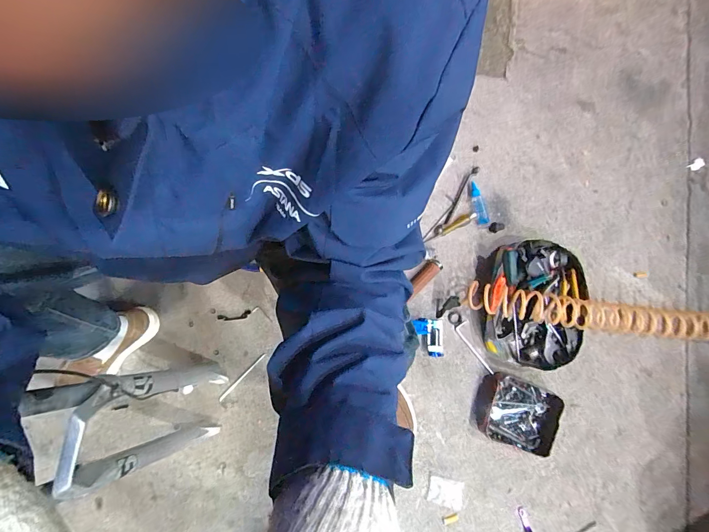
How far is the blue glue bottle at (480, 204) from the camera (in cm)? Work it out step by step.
Edge pixels: (473, 182), (484, 226)
Actual size ≈ 12.7 cm
Size in pixels = sqrt((484 - 473)^2 + (226 - 182)^2) = 45 px
Focal length ≈ 350 px
Distance from the camera = focal length * actual size / size in pixels = 350 * 12.7 / 45 = 98.8 cm
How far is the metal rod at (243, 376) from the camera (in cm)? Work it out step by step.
Edge pixels: (264, 353), (218, 401)
Actual size ≈ 17.0 cm
Size in pixels = sqrt((264 - 218)^2 + (401 - 353)^2) = 66 px
Distance from the camera = focal length * actual size / size in pixels = 350 * 17.0 / 66 = 90.2 cm
